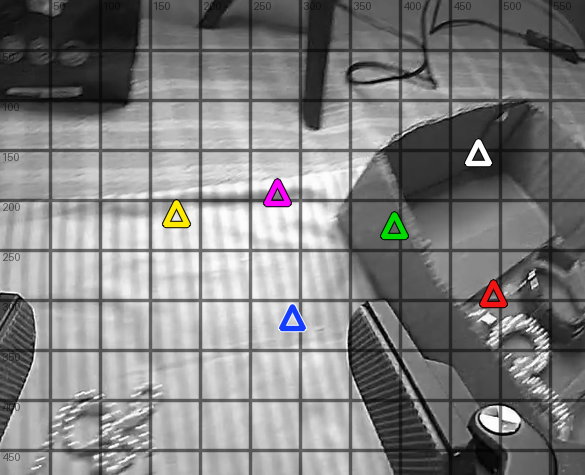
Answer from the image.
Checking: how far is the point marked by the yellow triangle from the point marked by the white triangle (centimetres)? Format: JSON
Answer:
{"value_cm": 21.4}
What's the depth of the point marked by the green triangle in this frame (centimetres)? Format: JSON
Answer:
{"value_cm": 27.7}
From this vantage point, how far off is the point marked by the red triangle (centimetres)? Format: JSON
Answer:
{"value_cm": 33.0}
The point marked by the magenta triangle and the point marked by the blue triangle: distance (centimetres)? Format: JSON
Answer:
{"value_cm": 7.7}
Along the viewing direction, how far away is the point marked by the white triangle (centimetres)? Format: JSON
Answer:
{"value_cm": 37.8}
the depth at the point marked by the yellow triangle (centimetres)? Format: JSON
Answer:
{"value_cm": 30.6}
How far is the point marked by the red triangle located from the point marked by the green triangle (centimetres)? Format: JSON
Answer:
{"value_cm": 10.0}
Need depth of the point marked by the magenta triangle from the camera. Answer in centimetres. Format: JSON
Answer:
{"value_cm": 32.8}
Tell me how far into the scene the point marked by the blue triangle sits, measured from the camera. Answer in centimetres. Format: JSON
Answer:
{"value_cm": 29.2}
